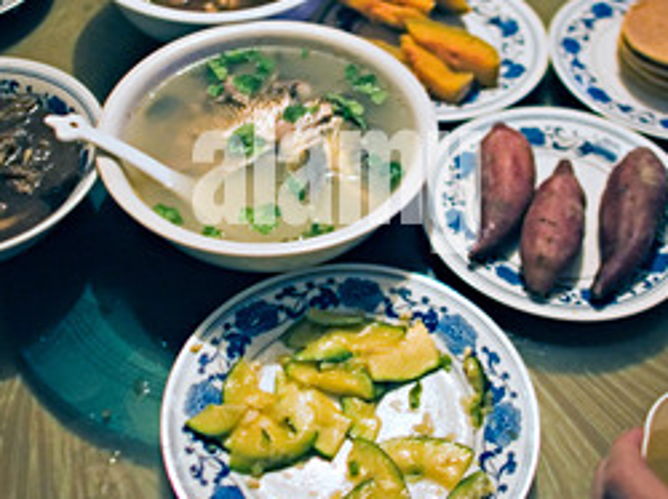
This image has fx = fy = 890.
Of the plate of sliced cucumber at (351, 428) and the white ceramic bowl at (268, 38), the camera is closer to the plate of sliced cucumber.
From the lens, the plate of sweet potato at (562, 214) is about 61 centimetres away.
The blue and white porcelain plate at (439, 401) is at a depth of 55 centimetres.
